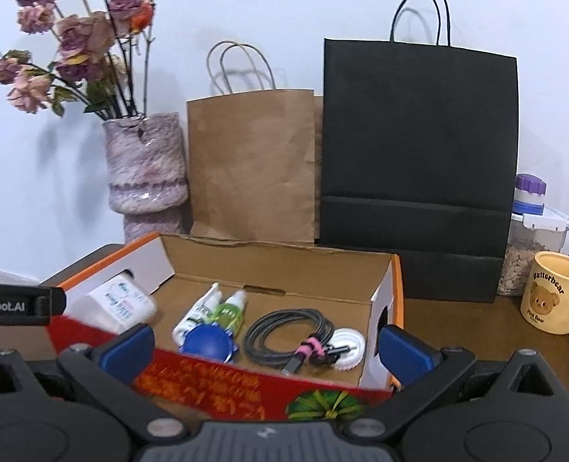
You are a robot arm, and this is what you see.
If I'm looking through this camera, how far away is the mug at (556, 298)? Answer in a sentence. The estimated depth of the mug at (556, 298) from the camera is 31.6 cm.
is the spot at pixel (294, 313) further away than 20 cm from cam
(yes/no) yes
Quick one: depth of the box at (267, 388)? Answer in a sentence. The photo places the box at (267, 388) at a depth of 21.2 cm.
